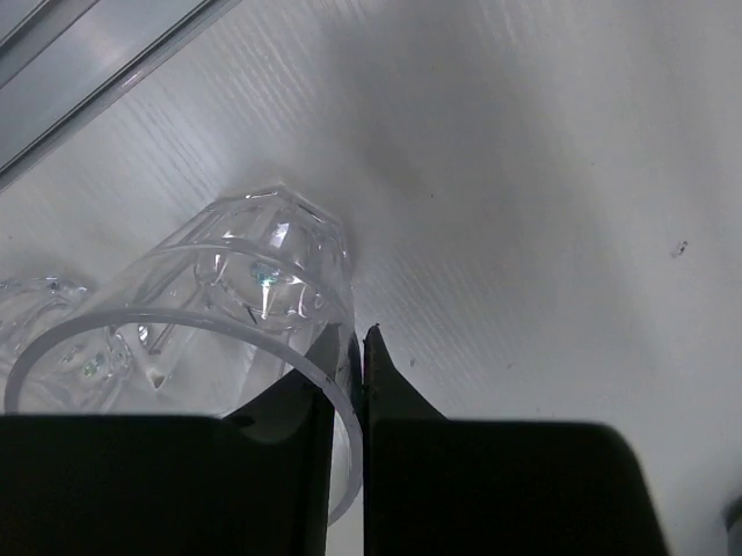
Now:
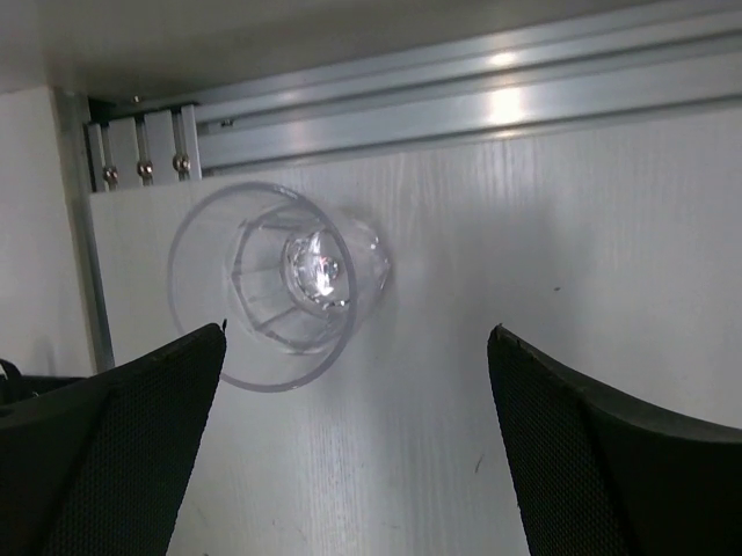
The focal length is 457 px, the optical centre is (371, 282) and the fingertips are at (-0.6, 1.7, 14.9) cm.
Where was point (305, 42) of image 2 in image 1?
out of view
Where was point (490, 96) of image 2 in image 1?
[78, 35]
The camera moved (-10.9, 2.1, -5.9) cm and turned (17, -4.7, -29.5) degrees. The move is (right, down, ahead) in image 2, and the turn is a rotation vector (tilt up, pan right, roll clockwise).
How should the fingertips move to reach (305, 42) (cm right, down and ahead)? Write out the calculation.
Same point in image 1: out of view, so can't triangulate
Depth ≈ 24.1 cm
Right of the camera = (x − centre x) × depth / focal length = (305 − 371) × 24.1 / 457 = -3.5 cm
Down from the camera = (y − centre y) × depth / focal length = (42 − 282) × 24.1 / 457 = -12.7 cm
Offset = (right, down, depth) − fingertips = (-3.5, -12.7, 24.1) − (-0.6, 1.7, 14.9) = (-2.9, -14.4, 9.2) cm
Would closing now pinch that exact spot? no
